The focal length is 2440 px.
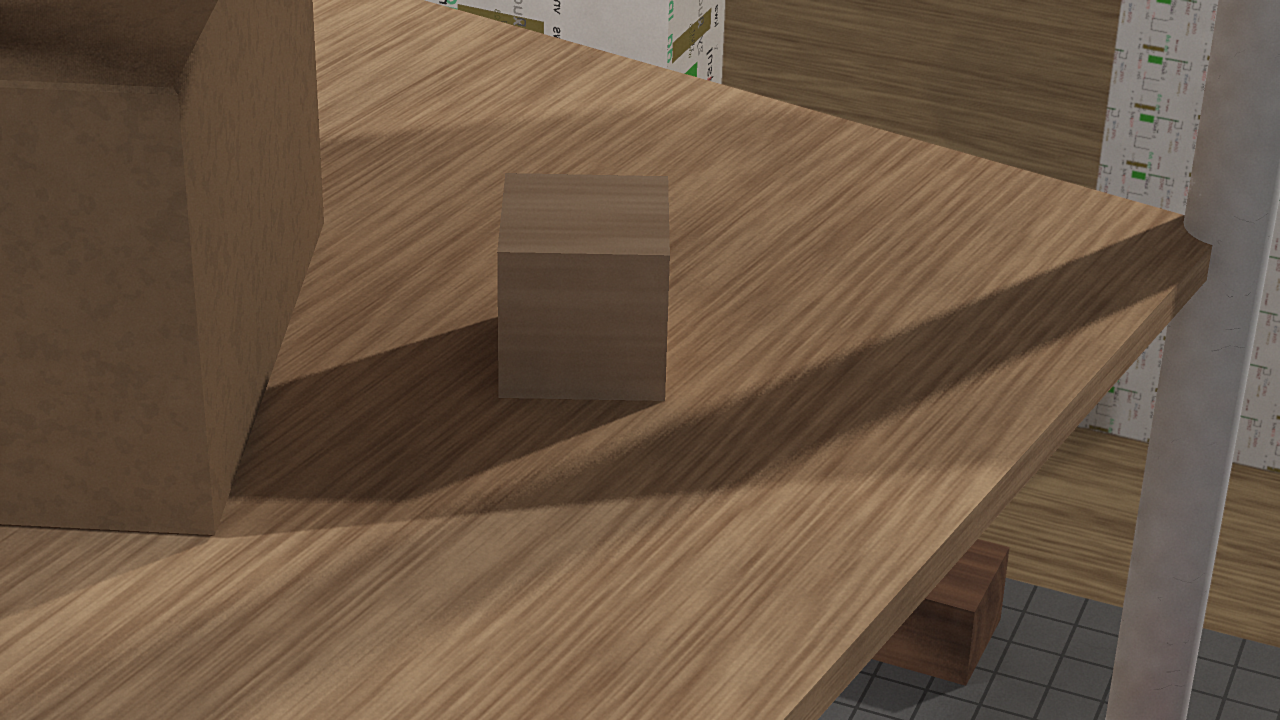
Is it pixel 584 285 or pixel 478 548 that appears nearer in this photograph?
pixel 478 548

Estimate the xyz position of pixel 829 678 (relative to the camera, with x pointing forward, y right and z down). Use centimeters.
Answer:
(37.3, 2.9, 4.9)

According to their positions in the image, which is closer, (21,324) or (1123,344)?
(21,324)

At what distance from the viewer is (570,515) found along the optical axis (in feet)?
1.327

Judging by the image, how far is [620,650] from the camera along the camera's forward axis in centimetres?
37.4

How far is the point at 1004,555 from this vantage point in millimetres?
666

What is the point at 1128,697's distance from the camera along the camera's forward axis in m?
0.552

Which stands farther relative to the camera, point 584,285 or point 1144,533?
point 1144,533

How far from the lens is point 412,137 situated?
1.715 feet

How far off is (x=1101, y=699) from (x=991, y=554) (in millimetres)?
48

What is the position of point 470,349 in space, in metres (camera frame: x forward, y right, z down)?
(0.449, -0.031, -0.002)

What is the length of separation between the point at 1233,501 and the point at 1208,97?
1.910 m

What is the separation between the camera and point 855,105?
3050 mm

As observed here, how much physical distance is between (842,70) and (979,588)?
252.9 cm

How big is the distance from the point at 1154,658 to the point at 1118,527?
1.775m

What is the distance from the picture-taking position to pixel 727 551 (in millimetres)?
397

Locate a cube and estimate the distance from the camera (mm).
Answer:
(583,287), 423 mm

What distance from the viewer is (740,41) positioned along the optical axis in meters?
3.208
